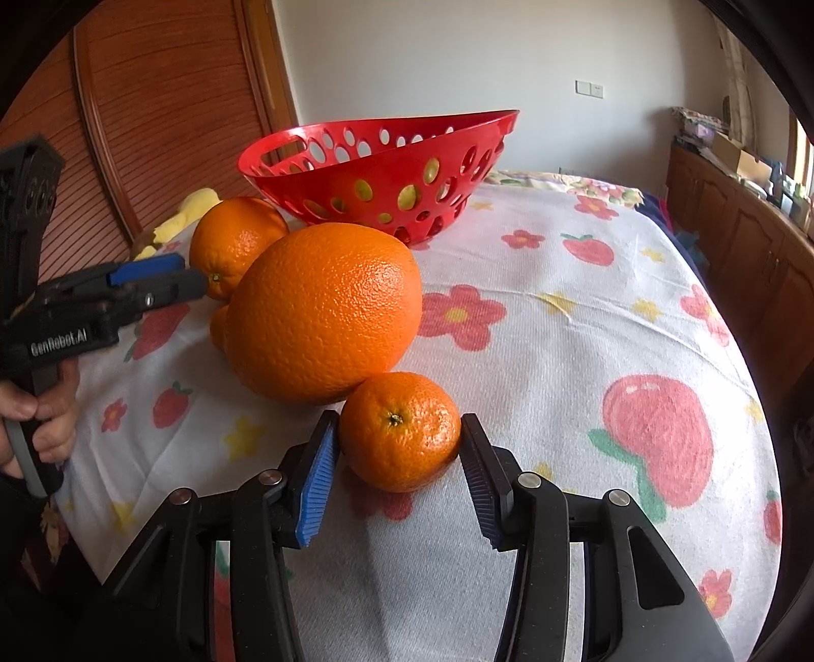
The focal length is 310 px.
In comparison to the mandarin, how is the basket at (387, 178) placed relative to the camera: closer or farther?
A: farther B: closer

A

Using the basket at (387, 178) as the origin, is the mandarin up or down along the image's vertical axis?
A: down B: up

A

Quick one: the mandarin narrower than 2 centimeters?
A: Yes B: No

B

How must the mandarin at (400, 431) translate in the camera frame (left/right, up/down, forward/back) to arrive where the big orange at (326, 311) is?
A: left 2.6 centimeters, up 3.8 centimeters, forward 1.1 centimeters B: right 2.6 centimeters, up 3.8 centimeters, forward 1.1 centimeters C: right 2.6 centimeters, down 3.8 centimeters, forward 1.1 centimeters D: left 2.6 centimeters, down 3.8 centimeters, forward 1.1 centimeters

A

